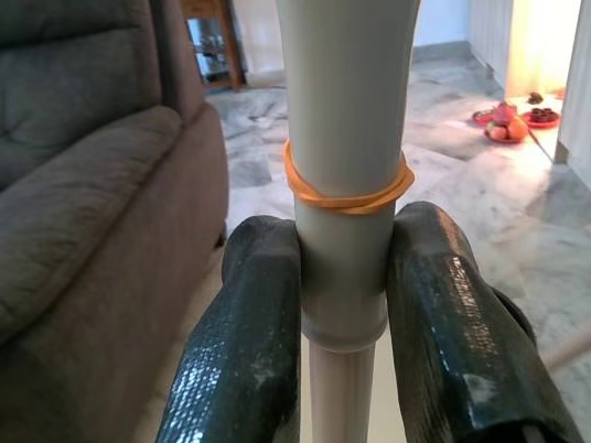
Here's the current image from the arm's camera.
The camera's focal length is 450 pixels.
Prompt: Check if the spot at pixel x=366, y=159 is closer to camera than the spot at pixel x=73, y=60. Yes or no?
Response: Yes.

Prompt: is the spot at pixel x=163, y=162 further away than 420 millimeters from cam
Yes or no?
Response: Yes.

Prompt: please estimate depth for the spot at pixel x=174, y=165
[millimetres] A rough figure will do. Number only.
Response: 989

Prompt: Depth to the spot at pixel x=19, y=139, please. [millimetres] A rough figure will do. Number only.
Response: 1003

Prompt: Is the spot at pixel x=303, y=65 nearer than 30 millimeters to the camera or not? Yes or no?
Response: No.

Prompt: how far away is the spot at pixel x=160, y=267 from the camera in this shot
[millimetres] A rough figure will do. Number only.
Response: 920

